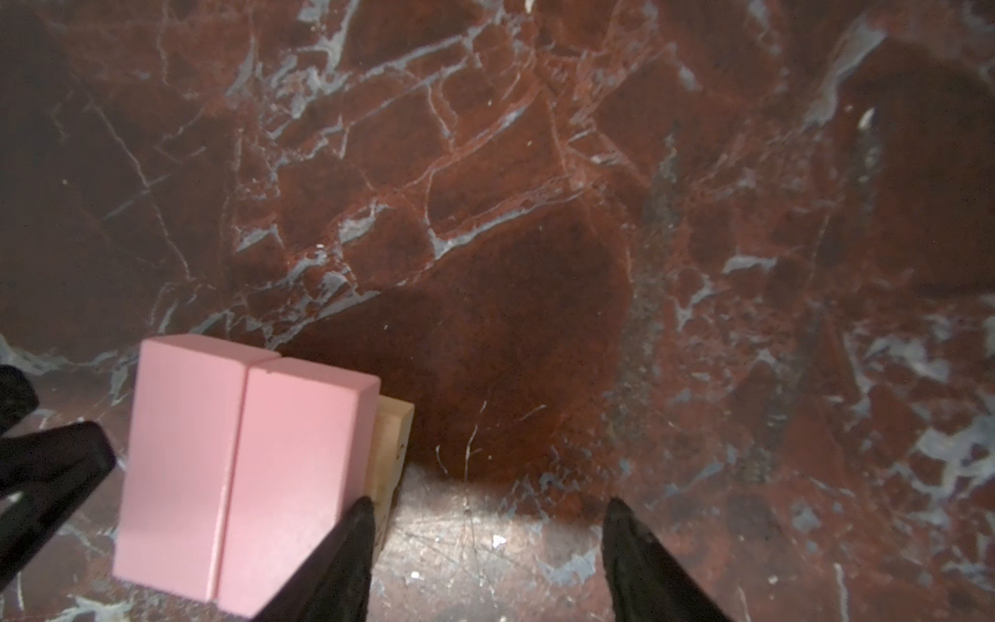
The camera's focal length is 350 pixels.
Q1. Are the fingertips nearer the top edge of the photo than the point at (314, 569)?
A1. Yes.

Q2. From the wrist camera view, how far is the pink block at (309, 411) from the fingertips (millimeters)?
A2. That's about 51 mm.

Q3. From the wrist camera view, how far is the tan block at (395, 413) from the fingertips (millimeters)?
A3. That's about 35 mm.

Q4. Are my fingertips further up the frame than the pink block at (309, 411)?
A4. No.

